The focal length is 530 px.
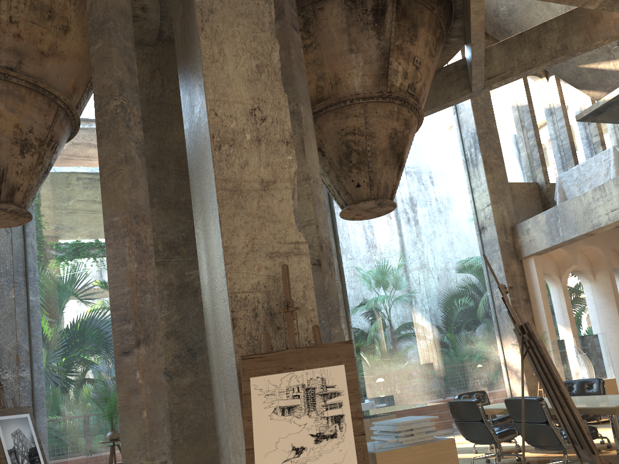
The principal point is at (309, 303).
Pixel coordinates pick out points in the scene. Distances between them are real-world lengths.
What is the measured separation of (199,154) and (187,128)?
631mm

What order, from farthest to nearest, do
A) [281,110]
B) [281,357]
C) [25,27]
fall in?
[25,27] → [281,110] → [281,357]

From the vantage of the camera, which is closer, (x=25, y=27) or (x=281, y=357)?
(x=281, y=357)

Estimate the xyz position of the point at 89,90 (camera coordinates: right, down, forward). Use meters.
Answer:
(-2.74, -2.65, 6.60)

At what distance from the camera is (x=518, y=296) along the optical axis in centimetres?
1092

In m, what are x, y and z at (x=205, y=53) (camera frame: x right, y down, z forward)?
(-0.76, -1.83, 3.87)

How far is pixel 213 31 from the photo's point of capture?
12.9 feet

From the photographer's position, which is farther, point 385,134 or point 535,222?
point 535,222

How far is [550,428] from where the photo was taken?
17.6 ft

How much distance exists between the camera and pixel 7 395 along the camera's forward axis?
313 inches

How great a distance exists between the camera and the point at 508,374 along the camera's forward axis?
11.0 metres

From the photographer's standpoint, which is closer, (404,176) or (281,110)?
(281,110)

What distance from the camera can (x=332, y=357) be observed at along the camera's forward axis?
3186 mm

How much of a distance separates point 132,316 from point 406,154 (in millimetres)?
4635

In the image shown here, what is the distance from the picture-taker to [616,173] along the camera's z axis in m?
9.38

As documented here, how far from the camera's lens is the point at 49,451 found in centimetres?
3381

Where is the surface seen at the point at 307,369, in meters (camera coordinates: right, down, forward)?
(-0.01, 0.39, 3.18)

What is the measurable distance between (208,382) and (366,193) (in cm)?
336

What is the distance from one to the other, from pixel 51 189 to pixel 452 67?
39079mm

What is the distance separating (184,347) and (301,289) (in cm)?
379

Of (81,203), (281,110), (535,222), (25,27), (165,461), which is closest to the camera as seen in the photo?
(281,110)

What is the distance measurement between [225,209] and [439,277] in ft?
169

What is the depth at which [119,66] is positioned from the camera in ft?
16.9
